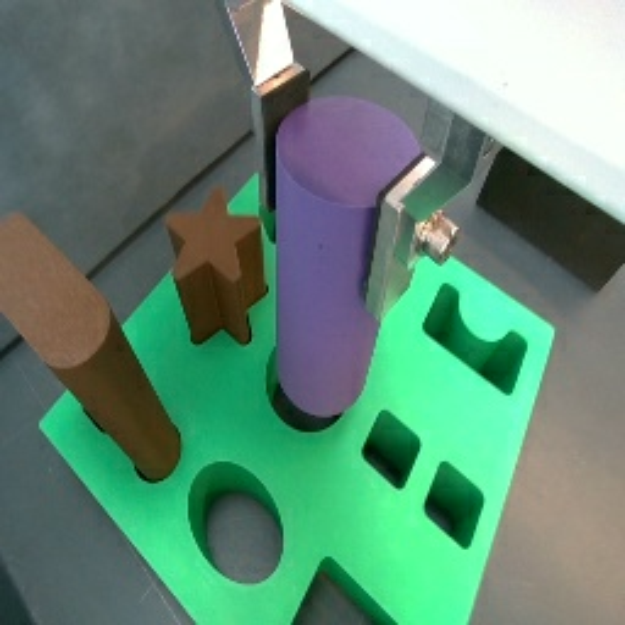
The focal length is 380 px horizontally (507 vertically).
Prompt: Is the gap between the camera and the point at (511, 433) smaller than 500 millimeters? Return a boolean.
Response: true

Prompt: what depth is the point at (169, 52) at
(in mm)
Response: 340 millimeters

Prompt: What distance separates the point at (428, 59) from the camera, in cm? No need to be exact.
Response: 7 centimeters

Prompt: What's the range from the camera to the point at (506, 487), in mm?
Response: 209 millimeters

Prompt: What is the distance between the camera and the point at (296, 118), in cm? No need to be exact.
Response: 15 centimeters

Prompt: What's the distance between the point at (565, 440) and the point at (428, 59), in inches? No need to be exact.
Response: 11 inches

